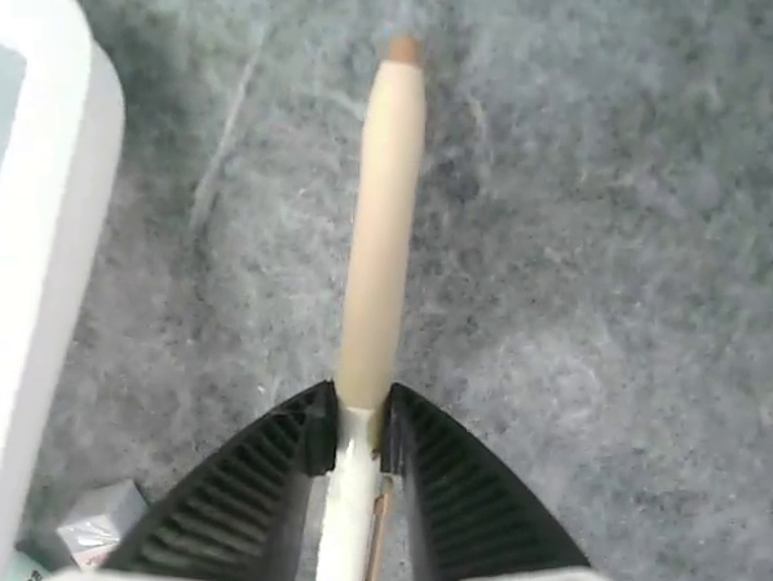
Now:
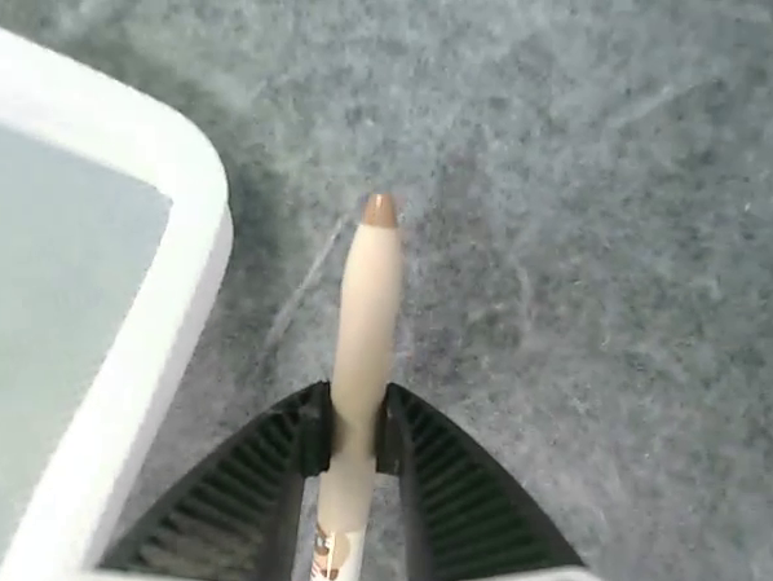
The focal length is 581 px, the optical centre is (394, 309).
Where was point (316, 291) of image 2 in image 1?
[235, 158]
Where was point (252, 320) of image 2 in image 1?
[173, 201]
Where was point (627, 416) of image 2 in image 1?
[611, 263]
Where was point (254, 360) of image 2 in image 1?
[183, 246]
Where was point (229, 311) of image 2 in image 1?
[144, 193]
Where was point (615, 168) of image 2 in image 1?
out of view
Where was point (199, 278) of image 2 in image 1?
[74, 152]
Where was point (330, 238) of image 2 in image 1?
[239, 90]
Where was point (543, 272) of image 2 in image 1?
[500, 103]
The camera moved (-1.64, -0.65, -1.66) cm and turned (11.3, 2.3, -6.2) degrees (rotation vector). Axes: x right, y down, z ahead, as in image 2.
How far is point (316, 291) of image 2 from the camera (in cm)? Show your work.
In image 1: (235, 158)
Lens distortion: small
Without the rotation = (235, 158) rotated by (-11.3, -2.3, 6.2) degrees = (226, 258)
Shift in x = 226 - 316 = -90 px
Pixels from centre = 226 - 394 = -168 px
Depth = (focal length × move right - pixels from centre × move ahead) / shift = (581 × (-1.64) - (-168) × (-1.66)) / (-90) = (-952.84 - 278.88) / (-90) = -1231.72 / (-90) = 13.7 cm
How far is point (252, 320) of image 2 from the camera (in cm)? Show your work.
In image 1: (173, 201)
Lens distortion: small
Without the rotation = (173, 201) rotated by (-11.3, -2.3, 6.2) degrees = (158, 292)
Shift in x = 158 - 252 = -94 px
Pixels from centre = 158 - 394 = -236 px
Depth = (focal length × move right - pixels from centre × move ahead) / shift = (581 × (-1.64) - (-236) × (-1.66)) / (-94) = (-952.84 - 391.76) / (-94) = -1344.6 / (-94) = 14.3 cm
